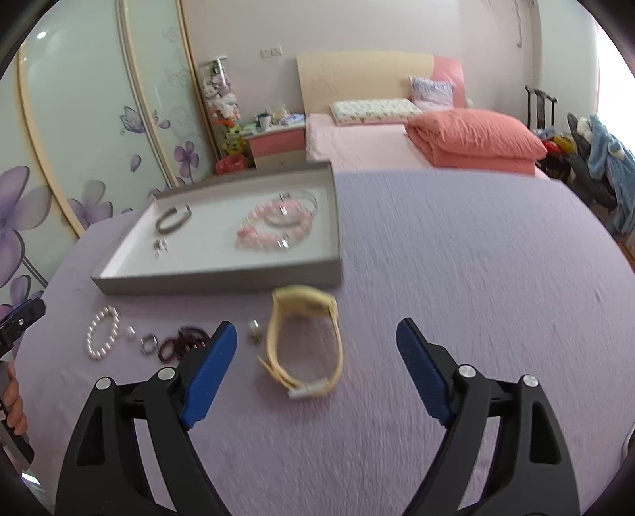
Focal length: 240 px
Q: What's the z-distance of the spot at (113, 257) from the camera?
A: Around 267 mm.
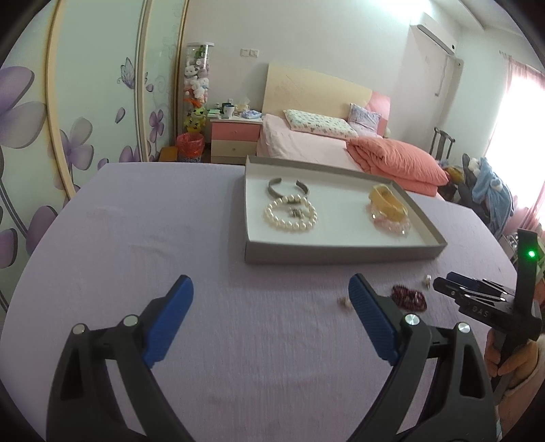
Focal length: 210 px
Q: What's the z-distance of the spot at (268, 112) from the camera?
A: Around 1903 mm.
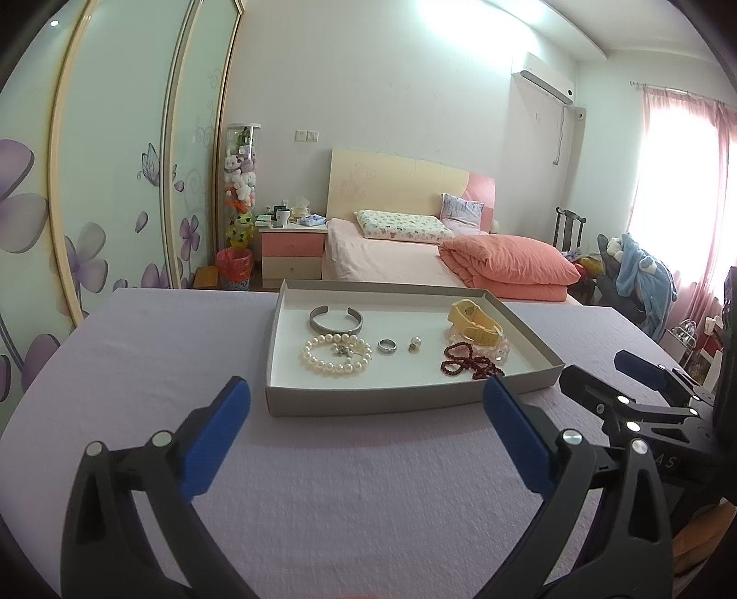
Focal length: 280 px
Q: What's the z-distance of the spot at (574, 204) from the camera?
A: Around 2422 mm.
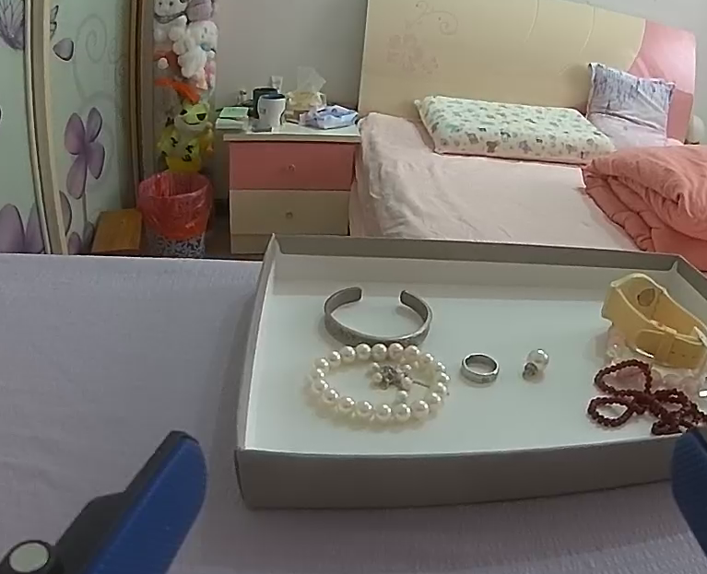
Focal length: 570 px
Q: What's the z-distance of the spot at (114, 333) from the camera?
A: Around 336 mm.
